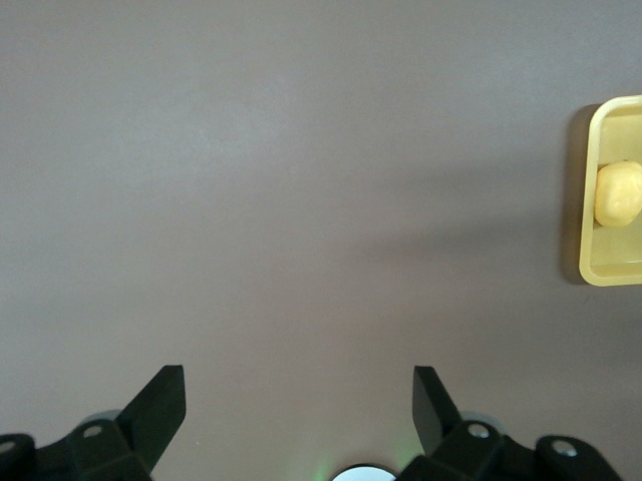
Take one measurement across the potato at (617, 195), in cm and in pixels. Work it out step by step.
Real size ≈ 8.8 cm
Endpoints: (617, 162), (617, 227)
Apparent size = 227 - 162 = 65 px
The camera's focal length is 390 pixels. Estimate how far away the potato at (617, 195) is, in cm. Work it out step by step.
Distance = focal length × real size / apparent size = 390 × 8.8 / 65 = 52.8 cm
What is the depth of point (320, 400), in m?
0.639
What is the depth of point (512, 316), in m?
0.594
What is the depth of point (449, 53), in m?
0.517
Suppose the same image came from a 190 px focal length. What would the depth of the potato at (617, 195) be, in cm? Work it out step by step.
Distance = focal length × real size / apparent size = 190 × 8.8 / 65 = 25.7 cm
